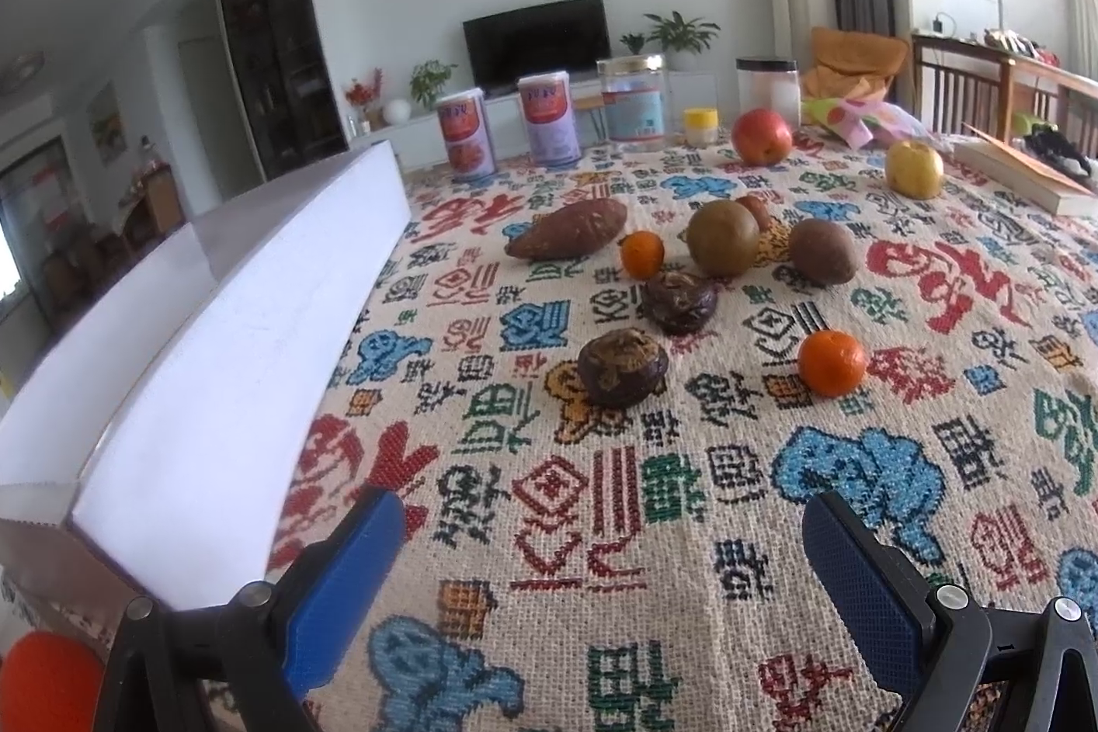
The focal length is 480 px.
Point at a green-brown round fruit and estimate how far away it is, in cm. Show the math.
Pixel: (721, 235)
Edges: (686, 238), (758, 238)
Span in the image = 758 - 686 = 72 px
Physical span ~ 4.5 cm
Distance = focal length * physical span / span in the image = 480 * 4.5 / 72 = 30.0 cm
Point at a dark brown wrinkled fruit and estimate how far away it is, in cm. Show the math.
Pixel: (622, 365)
Edges: (584, 385), (664, 349)
Span in the image = sqrt((664 - 584)**2 + (385 - 349)**2) = 88 px
Physical span ~ 4.0 cm
Distance = focal length * physical span / span in the image = 480 * 4.0 / 88 = 21.8 cm
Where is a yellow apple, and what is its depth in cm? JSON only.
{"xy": [915, 169], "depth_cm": 36.3}
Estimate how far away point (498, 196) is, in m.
0.517
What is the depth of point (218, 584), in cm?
13.0
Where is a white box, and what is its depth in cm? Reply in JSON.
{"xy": [212, 348], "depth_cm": 16.3}
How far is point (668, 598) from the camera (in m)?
0.145
